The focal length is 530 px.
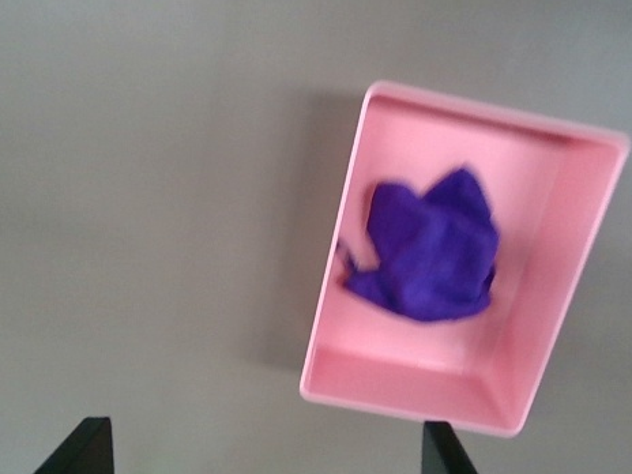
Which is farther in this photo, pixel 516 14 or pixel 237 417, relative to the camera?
pixel 237 417

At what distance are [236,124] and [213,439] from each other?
40.7 centimetres

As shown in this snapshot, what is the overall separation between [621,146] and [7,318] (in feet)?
2.29

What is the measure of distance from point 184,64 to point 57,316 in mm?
341

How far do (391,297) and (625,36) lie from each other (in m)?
0.36

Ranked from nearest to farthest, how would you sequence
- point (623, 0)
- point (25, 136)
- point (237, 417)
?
point (623, 0)
point (25, 136)
point (237, 417)

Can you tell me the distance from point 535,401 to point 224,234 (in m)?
0.44

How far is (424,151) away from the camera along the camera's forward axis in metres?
0.57

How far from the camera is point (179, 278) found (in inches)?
24.38

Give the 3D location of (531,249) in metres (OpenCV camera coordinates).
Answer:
(0.246, 0.015, 0.602)

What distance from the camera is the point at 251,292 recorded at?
624 mm

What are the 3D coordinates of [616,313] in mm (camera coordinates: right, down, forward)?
(356, 91, 625)

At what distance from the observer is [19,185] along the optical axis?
0.59 meters

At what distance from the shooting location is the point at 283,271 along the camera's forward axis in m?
0.62

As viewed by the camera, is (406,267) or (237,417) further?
(237,417)

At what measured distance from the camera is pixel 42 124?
1.860 feet

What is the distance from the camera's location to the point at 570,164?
1.831 feet

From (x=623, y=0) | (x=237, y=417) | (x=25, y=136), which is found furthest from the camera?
(x=237, y=417)

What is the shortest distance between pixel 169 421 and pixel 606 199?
0.57 meters

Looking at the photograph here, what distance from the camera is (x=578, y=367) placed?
25.44 inches

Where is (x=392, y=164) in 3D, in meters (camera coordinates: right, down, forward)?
(0.084, -0.079, 0.576)

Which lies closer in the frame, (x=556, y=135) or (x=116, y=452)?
(x=556, y=135)

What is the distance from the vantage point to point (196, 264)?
614 mm
